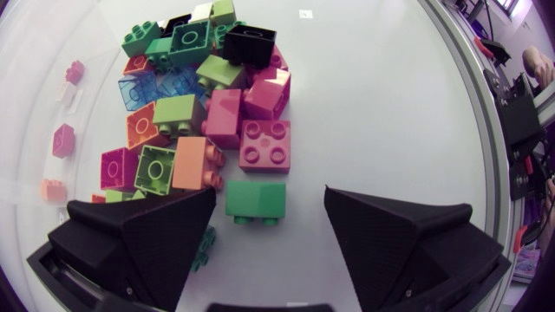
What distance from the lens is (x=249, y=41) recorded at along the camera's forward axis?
109 millimetres

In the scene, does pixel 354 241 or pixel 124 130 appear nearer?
pixel 354 241

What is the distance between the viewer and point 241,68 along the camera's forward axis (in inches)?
4.99

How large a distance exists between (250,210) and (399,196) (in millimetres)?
112

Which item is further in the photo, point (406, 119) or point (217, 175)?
point (406, 119)

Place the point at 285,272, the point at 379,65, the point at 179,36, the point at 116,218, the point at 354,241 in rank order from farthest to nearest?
the point at 379,65 > the point at 179,36 > the point at 285,272 > the point at 354,241 > the point at 116,218

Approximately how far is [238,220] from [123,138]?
0.462ft

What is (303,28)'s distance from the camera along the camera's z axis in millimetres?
181

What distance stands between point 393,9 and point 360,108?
20.5 cm

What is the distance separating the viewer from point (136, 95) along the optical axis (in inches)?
5.65

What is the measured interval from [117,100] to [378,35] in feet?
0.994

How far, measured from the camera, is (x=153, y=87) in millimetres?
145

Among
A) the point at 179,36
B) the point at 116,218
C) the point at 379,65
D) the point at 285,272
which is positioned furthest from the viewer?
the point at 379,65

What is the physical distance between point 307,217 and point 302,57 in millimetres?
134

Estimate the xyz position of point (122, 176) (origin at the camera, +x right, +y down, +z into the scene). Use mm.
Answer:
(-109, 26, 115)

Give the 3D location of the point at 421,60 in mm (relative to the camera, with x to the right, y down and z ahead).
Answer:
(179, -95, 164)

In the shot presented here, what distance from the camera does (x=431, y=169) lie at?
0.413 feet

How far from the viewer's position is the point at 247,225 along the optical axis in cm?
12.4

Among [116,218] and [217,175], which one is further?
[217,175]

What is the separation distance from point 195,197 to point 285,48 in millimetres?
151

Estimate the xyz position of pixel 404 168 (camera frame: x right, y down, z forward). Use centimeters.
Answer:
(10.7, 2.2, 12.9)

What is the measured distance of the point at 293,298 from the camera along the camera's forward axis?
10.4cm

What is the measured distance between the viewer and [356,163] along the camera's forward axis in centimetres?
13.3
